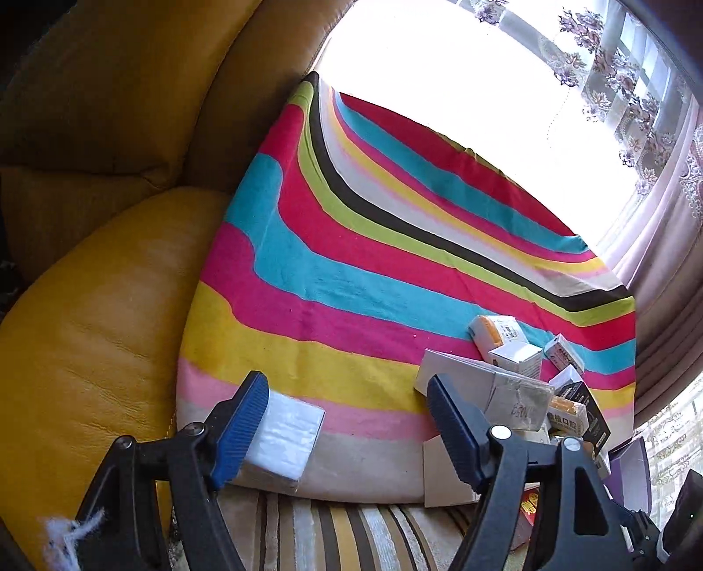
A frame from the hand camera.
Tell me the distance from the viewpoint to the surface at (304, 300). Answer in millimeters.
Roughly 239 mm.
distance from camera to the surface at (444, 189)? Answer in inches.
Roughly 21.7 in.
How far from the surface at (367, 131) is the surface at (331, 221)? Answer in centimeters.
Roughly 30.4 cm.
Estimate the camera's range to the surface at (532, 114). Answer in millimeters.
Roughly 426 mm.
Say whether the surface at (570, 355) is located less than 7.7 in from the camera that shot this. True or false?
False.
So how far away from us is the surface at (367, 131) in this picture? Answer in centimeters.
Roughly 48.4 cm.
